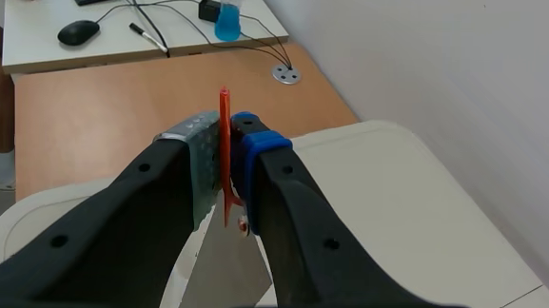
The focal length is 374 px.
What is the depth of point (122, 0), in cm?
101.9
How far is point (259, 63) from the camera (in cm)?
95.3
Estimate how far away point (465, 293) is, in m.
0.39
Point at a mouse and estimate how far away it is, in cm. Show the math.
Pixel: (78, 31)
Edges: (60, 42), (98, 23)
Apparent size = sqrt((98 - 60)^2 + (42 - 23)^2) = 42 px
True size ≈ 10.3 cm
Distance from the camera = focal length * true size / apparent size = 374 * 10.3 / 42 = 91.7 cm
